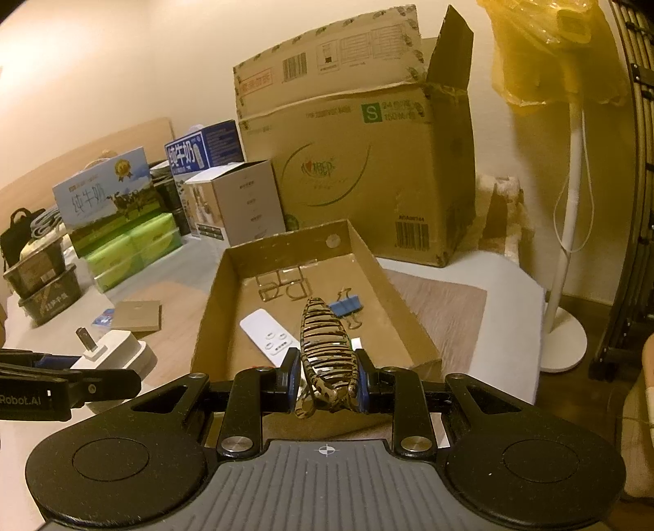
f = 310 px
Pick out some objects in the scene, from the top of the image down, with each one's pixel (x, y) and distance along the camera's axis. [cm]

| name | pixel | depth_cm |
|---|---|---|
| large cardboard box | [364, 119] | 39.0 |
| blue milk carton box | [219, 144] | 58.2 |
| white cardboard box | [237, 203] | 51.3 |
| blue milk carton box | [99, 203] | 59.2 |
| green tissue pack | [126, 255] | 63.1 |
| open cardboard tray | [333, 257] | 52.6 |
| blue binder clip | [346, 306] | 38.5 |
| small brown box | [133, 316] | 43.4 |
| white remote control | [274, 341] | 34.5 |

